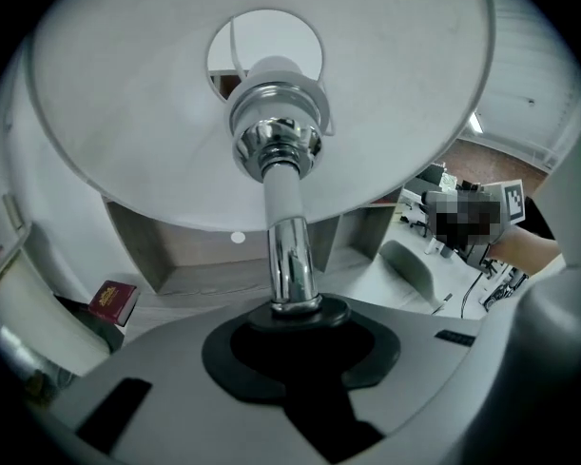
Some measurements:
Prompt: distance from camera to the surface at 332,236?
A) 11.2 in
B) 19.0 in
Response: B

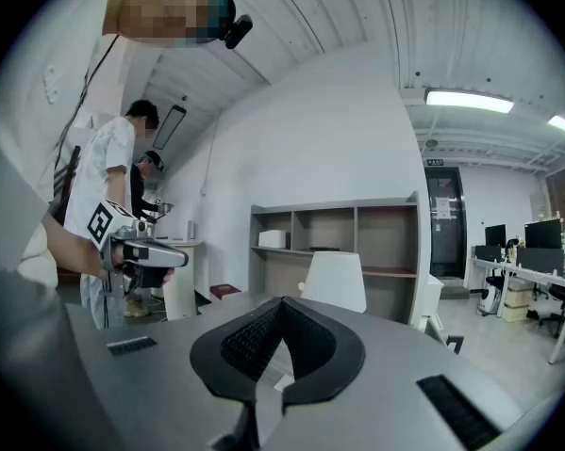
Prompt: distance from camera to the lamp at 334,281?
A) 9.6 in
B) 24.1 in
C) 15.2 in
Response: C

